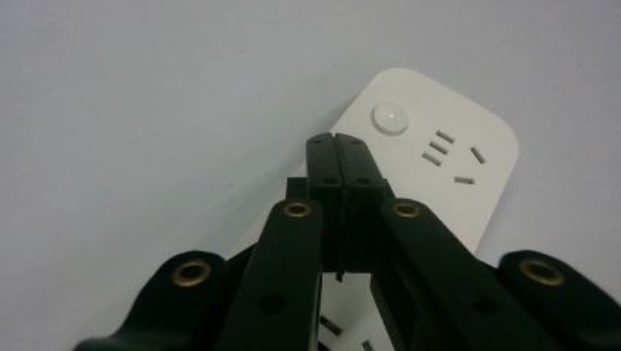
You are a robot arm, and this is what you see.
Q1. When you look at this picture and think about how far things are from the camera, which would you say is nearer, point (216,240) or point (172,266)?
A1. point (172,266)

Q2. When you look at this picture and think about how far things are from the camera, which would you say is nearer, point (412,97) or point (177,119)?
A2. point (412,97)

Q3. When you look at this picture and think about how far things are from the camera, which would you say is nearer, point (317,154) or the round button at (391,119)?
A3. point (317,154)

